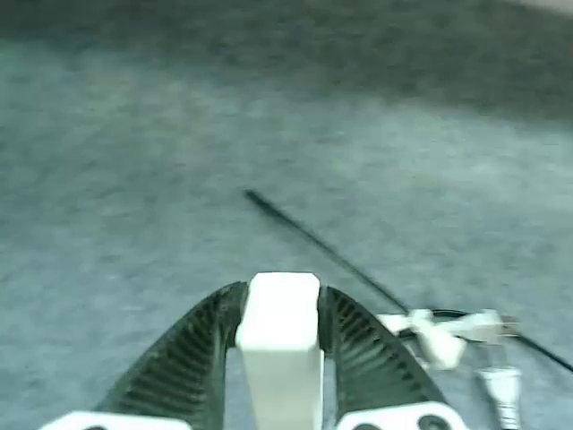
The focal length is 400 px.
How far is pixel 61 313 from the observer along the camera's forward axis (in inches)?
9.55

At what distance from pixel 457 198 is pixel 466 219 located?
1.7 cm

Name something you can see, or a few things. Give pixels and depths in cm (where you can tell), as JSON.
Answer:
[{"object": "white block", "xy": [282, 350], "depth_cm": 11.2}, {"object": "white two-prong plug", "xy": [466, 328], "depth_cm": 28.0}, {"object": "grey carpet", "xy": [135, 180], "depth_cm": 25.6}, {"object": "black cable", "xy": [314, 242]}]

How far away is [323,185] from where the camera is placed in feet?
0.903

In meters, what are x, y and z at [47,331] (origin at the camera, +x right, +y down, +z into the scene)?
(-0.148, 0.069, 0.241)

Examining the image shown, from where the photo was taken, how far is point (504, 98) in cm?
30.5

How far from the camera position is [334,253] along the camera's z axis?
0.892ft

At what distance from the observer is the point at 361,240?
0.276 m

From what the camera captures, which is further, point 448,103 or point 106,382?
point 448,103

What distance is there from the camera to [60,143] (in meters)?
0.251

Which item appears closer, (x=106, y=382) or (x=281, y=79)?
(x=106, y=382)

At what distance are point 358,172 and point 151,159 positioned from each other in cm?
13.7

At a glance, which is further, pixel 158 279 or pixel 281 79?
pixel 281 79

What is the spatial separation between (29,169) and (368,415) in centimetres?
25.3

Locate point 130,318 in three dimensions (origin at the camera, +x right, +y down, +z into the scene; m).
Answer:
(-0.102, 0.063, 0.248)

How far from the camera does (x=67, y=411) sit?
9.43 inches

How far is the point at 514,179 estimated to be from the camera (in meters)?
0.299

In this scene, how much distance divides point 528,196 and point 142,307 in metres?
0.280
